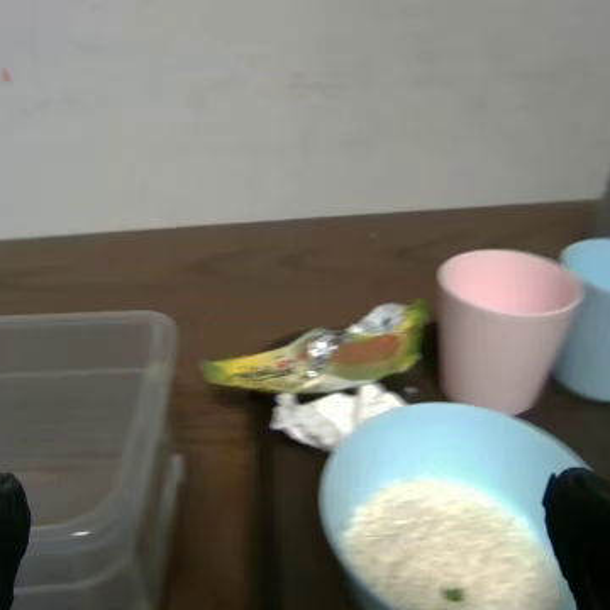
> Would a small pan to the right move the pink cup closer to the edge of the picture?
No.
> If a curtain were drawn across the photo starting from the right edge, would the pink cup be hidden before the centre is?
Yes.
